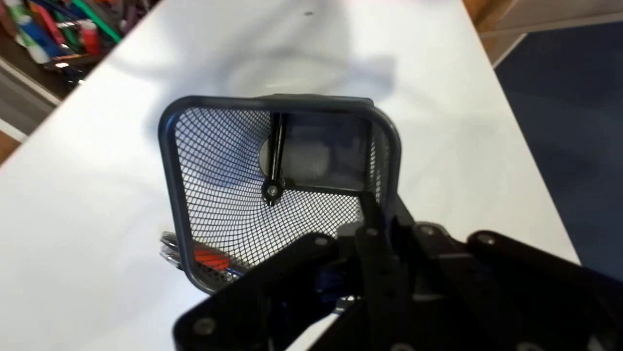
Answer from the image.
Operator: Compute the depth of the surface at x=103, y=259 in camera coordinates.
Robot: approximately 26.3 cm
Operator: Please give distance of the surface at x=499, y=150 from the surface at x=103, y=259.
Robot: approximately 36.5 cm
Operator: how about the surface at x=172, y=95, is it farther than 58 cm from the camera
Robot: nope
Operator: What distance separates the surface at x=405, y=179 from the camera?
Robot: approximately 33.3 cm
Operator: Now find how far the surface at x=503, y=146 is from the surface at x=479, y=16.
Robot: approximately 109.8 cm
Operator: Find the real distance, not the image one, between the surface at x=172, y=95 and the surface at x=241, y=286.
Robot: approximately 18.2 cm
